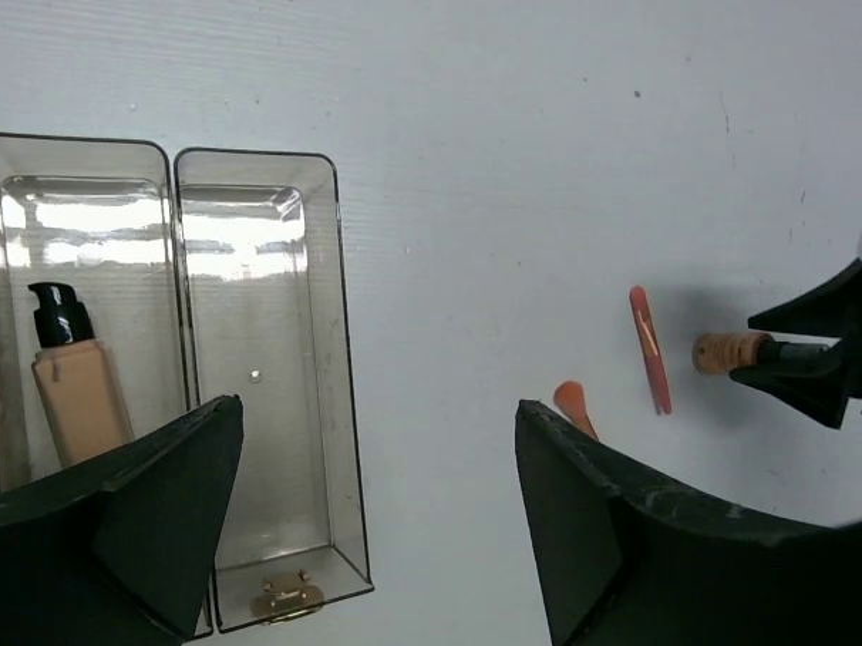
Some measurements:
Q1. To push the dark cap seen at [60, 319] aside, should the gripper travel along the right or left part of the frame?
Options: right | left
A1. left

Q2. Is the dark cap seen at [60, 319] closer to the image's left edge than to its right edge?
Options: no | yes
A2. yes

Q3. Turning the camera which way, right or left, would fail to move the tan bottle seen at [73, 369] toward the centre of the frame?
Options: right | left
A3. right

